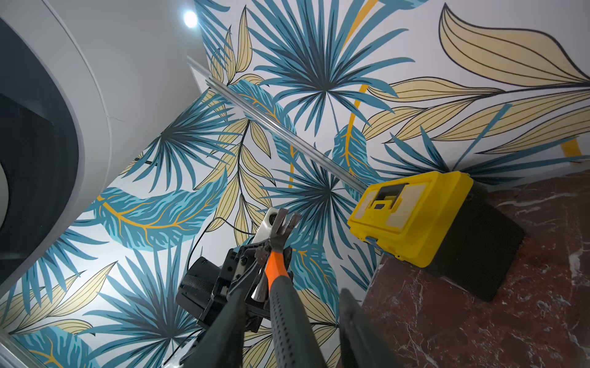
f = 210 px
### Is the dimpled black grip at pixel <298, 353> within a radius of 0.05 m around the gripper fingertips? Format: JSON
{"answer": true}

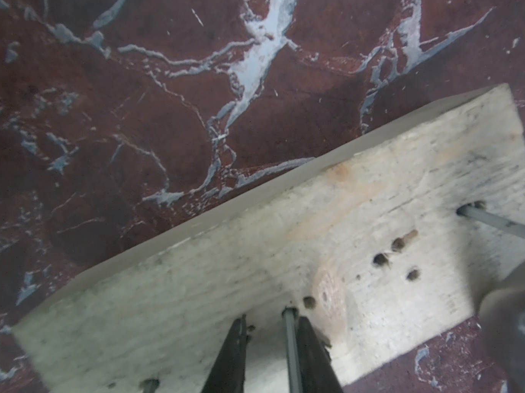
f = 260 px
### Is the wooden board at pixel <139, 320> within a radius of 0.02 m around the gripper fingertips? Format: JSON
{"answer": false}

